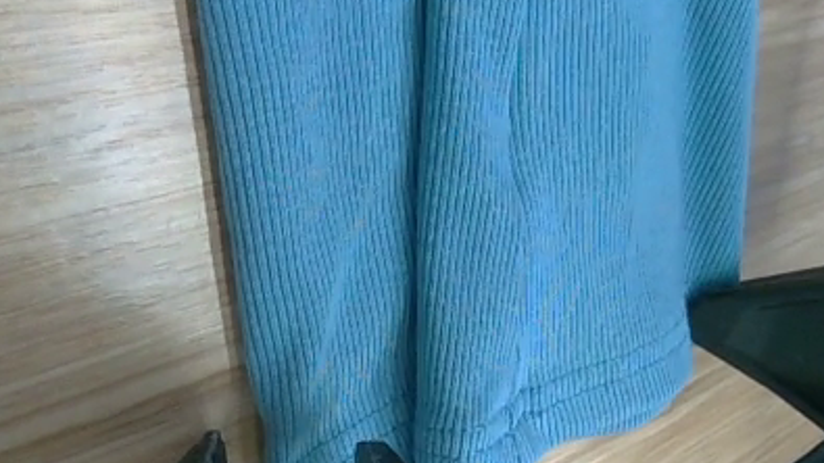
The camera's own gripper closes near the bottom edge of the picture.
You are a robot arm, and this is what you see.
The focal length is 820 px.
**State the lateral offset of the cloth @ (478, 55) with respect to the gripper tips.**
right by 0.03 metres

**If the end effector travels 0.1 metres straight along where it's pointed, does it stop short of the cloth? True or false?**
false

